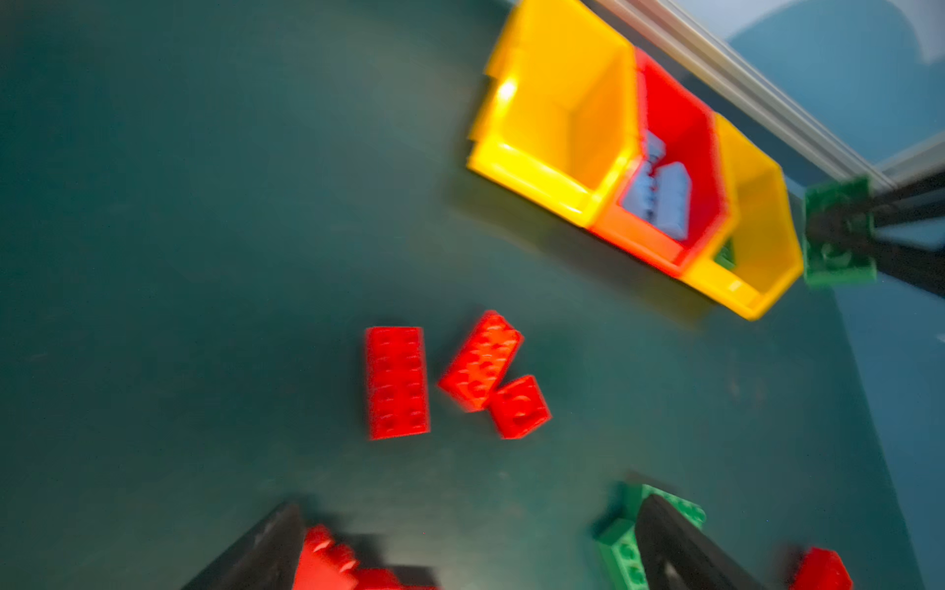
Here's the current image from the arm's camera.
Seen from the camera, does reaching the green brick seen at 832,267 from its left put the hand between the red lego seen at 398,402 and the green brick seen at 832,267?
Yes

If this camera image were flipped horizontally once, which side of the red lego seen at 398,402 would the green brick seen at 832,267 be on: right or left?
Left

